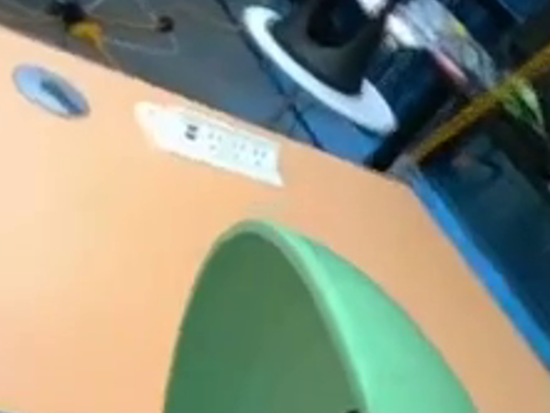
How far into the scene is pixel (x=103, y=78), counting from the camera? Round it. It's about 3 ft away.
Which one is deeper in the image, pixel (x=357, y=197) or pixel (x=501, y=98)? Pixel (x=501, y=98) is more distant.
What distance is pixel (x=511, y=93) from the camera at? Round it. The camera is 7 ft from pixel (x=511, y=93).
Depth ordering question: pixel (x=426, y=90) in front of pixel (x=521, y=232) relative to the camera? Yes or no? yes
